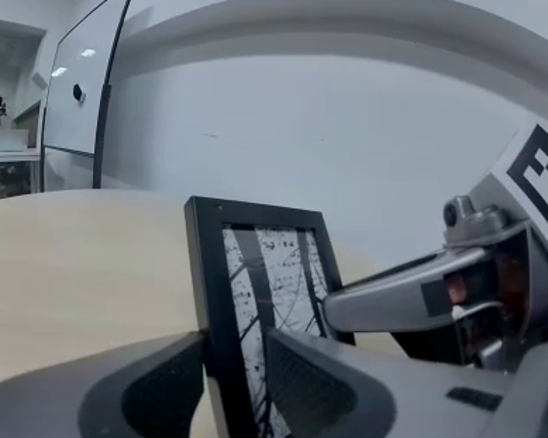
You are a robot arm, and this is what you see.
Is the gap between the camera and the whiteboard at pixel (86,82) smaller than 30 cm?
no
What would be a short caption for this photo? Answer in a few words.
Robot gripper at a black picture frame
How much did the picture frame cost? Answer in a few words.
Can't tell from the photo
distance from the spot at pixel (231,137) to the whiteboard at pixel (86,82)? Reply in plain English.
That's roughly 87.3 cm.
For this image, determine the depth of the spot at pixel (262,104). Reply in plain English.
Approximately 75.0 cm.
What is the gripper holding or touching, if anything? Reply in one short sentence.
The gripper has its fingers around the edge of a black picture frame.
